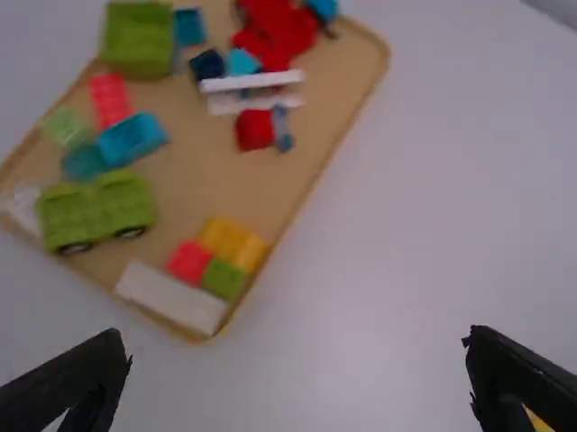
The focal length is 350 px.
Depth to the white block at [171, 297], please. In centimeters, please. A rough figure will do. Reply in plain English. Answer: From the lens, the white block at [171, 297] is about 32 centimeters away.
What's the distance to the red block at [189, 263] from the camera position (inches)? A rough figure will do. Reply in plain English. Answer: The red block at [189, 263] lies at roughly 12 inches from the camera.
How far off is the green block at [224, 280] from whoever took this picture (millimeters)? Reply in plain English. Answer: From where the picture was taken, the green block at [224, 280] is about 313 millimeters away.
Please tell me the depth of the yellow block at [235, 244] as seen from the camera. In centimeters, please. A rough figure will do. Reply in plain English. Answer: Relative to the camera, the yellow block at [235, 244] sits at a depth of 33 centimeters.
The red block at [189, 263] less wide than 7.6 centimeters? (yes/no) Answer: Yes
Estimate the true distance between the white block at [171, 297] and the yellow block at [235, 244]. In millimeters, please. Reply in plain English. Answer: The distance separating the white block at [171, 297] and the yellow block at [235, 244] is roughly 74 millimeters.
